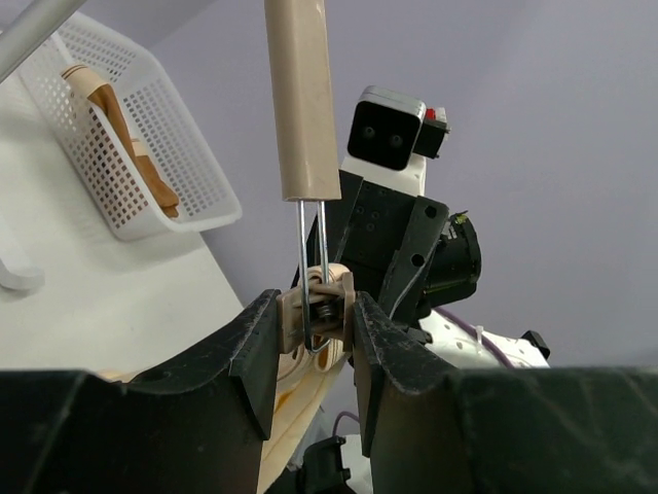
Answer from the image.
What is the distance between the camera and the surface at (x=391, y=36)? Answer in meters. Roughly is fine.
0.71 meters
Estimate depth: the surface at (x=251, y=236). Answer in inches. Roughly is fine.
32 inches
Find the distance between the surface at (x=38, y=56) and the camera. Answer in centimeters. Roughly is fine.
52 centimeters
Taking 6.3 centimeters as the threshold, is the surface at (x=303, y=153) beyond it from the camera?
Yes
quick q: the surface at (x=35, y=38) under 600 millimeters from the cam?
Yes
